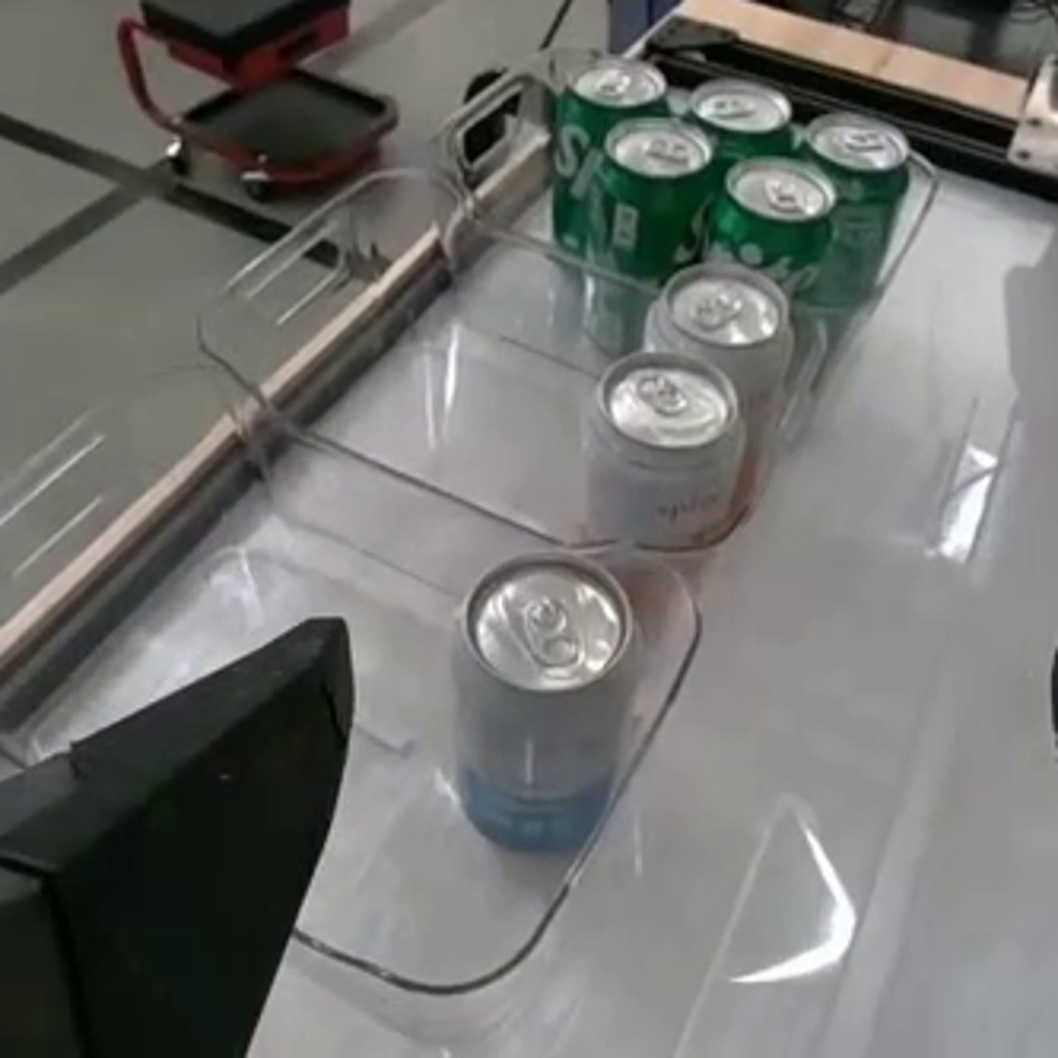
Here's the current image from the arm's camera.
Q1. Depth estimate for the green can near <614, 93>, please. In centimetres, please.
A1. 56.1 centimetres

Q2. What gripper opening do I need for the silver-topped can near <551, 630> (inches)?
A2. 2.2 inches

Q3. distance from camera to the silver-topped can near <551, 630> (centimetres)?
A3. 34.0 centimetres

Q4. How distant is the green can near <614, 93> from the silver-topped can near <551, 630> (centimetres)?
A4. 34.5 centimetres

